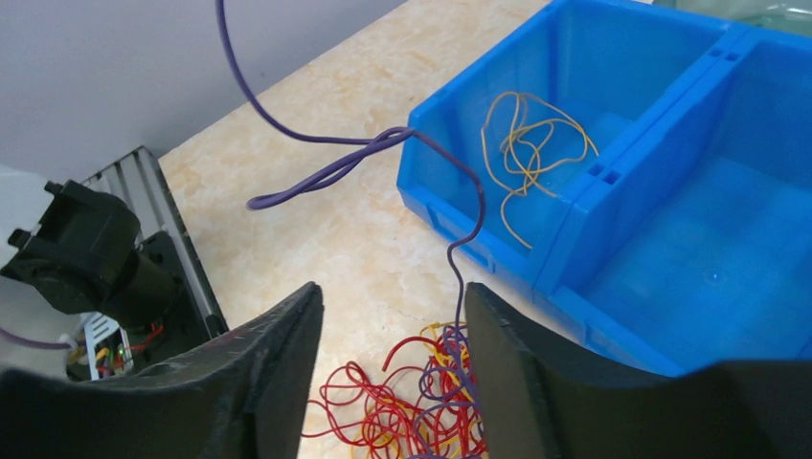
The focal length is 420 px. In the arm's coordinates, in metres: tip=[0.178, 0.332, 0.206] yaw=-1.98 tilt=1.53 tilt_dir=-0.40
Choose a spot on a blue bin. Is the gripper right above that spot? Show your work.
Blue bin: at (675, 277)
Where the gripper would land: (463, 419)
Offset right in the picture: about 0.171 m
Offset up in the picture: about 0.091 m
Picture right, in the arm's axes = (cos(yaw), sin(yaw)) = (cos(-1.98), sin(-1.98)) = (-0.398, -0.917)
Picture up, in the arm's axes = (-sin(yaw), cos(yaw)) = (0.917, -0.398)
Move = offset right * picture right + offset up * picture up = 0.171 * (-0.398, -0.917) + 0.091 * (0.917, -0.398) = (0.015, -0.193) m
Target = tip + move = (0.178, 0.332) + (0.015, -0.193) = (0.193, 0.139) m
Distance to move = sqrt(0.015^2 + (-0.193)^2) = 0.194 m
Lined up (within 0.02 m)? 0.194 >= 0.02, so no
